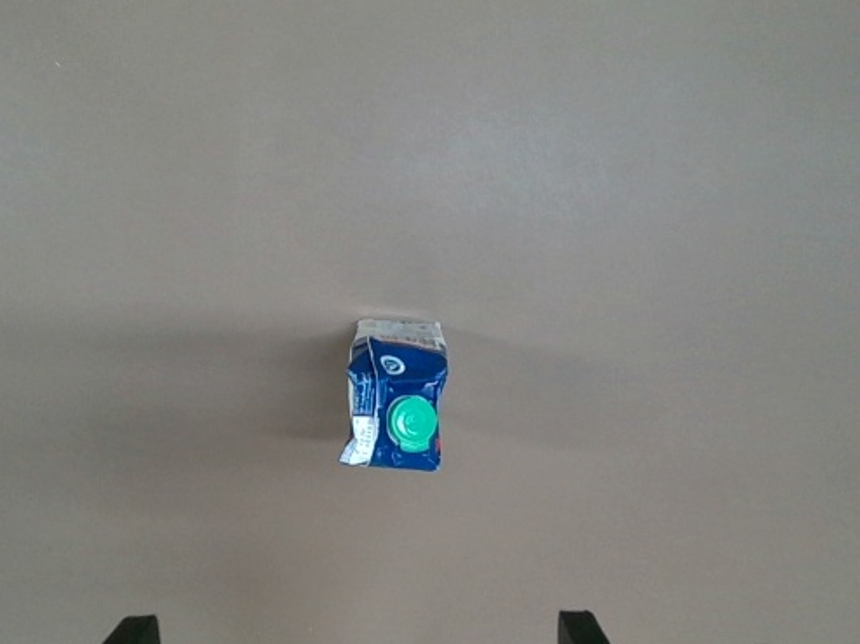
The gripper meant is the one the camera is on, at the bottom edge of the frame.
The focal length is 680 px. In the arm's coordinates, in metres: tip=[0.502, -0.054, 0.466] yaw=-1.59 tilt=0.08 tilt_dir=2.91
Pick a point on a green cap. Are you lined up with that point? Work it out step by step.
Green cap: pixel (413, 420)
Where the gripper would land: (390, 387)
Offset right in the picture: about 0.014 m
Offset up in the picture: about -0.020 m
Picture right, in the arm's axes = (cos(yaw), sin(yaw)) = (cos(-1.59), sin(-1.59)) = (-0.019, -1.000)
Picture up, in the arm's axes = (-sin(yaw), cos(yaw)) = (1.000, -0.019)
Move = offset right * picture right + offset up * picture up = 0.014 * (-0.019, -1.000) + (-0.020) * (1.000, -0.019) = (-0.020, -0.014) m
New position = tip + move = (0.502, -0.054) + (-0.020, -0.014) = (0.482, -0.068) m
Distance to move = sqrt((-0.020)^2 + (-0.014)^2) = 0.024 m
Lined up (within 0.02 m)? 0.024 >= 0.02, so no
